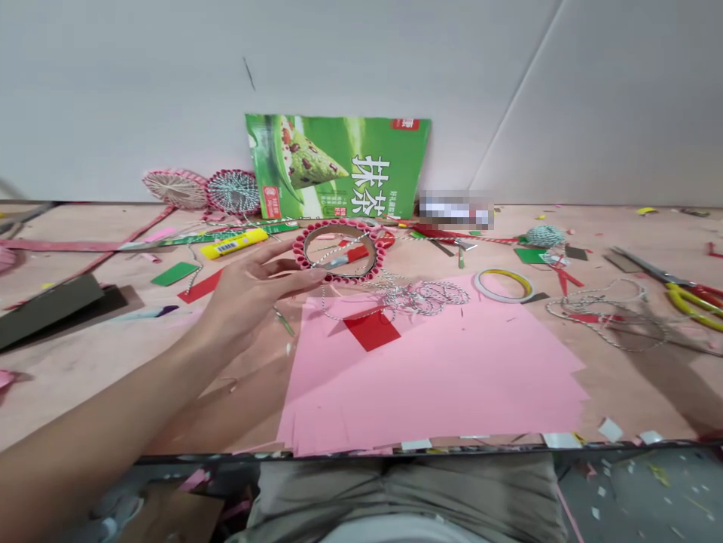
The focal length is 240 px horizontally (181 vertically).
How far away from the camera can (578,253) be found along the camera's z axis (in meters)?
0.463

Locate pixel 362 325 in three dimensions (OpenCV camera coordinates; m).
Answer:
(0.002, 0.099, 0.329)

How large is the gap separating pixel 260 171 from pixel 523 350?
0.582m

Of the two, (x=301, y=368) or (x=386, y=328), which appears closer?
(x=301, y=368)

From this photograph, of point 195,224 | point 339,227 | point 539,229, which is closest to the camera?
point 339,227

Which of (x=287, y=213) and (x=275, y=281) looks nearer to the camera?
(x=275, y=281)

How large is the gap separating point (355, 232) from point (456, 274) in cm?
22.8

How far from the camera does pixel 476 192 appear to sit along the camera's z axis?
1.783 ft

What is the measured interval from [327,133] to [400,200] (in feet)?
0.687

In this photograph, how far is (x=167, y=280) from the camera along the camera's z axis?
1.313ft

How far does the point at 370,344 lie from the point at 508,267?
1.030 feet

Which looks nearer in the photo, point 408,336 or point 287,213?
point 408,336

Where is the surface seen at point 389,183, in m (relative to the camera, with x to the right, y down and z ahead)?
(0.059, -0.239, 0.487)

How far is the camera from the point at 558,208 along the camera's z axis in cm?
60.6

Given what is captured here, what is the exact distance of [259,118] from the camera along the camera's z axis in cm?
41.6

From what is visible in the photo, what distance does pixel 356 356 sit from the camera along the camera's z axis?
293 millimetres

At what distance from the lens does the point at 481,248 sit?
46.3cm

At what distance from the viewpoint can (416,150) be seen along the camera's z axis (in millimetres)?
443

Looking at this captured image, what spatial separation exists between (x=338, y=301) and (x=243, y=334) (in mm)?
159

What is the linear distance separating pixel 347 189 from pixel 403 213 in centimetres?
13.6

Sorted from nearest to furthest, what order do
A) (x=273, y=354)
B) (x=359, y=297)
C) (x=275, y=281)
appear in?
(x=275, y=281) → (x=273, y=354) → (x=359, y=297)

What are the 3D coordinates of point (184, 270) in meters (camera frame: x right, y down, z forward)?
(-0.297, -0.001, 0.416)

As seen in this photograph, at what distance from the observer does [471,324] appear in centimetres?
33.0
